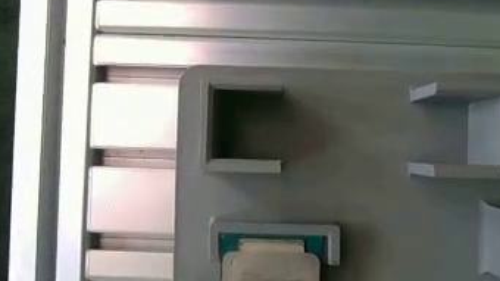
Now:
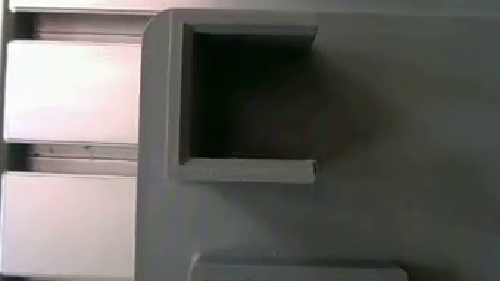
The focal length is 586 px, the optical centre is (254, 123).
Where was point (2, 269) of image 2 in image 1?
[89, 228]
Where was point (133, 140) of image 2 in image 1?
[170, 146]
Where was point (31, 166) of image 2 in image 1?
[105, 163]
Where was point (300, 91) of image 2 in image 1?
[278, 117]
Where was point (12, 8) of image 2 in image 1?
[95, 63]
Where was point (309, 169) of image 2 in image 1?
[278, 165]
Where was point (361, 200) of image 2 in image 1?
[315, 184]
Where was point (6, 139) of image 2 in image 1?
[91, 146]
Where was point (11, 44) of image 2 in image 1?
[94, 86]
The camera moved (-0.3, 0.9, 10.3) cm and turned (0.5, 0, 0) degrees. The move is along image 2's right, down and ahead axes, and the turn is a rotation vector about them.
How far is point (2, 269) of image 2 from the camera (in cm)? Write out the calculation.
Match in image 1: (89, 228)
Lens distortion: small
Corrected for the turn = (89, 228) rotated by (-0.5, 0, 0) degrees = (89, 233)
Disparity in x = 89 − 2 = 87 px
Pixels from centre = 89 − 254 = -165 px
Depth = (focal length × move right − pixels from centre × move ahead) / disparity = (586 × (-0.3) − (-165) × 10.3) / 87 = (-175.8 − (-1699.5)) / 87 = 1523.7 / 87 = 17.5 cm
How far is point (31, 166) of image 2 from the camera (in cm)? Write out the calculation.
Match in image 1: (105, 163)
Lens distortion: small
Corrected for the turn = (105, 163) rotated by (-0.5, 0, 0) degrees = (105, 168)
Disparity in x = 105 − 31 = 74 px
Pixels from centre = 105 − 254 = -149 px
Depth = (focal length × move right − pixels from centre × move ahead) / disparity = (586 × (-0.3) − (-149) × 10.3) / 74 = (-175.8 − (-1534.7)) / 74 = 1358.9 / 74 = 18.4 cm
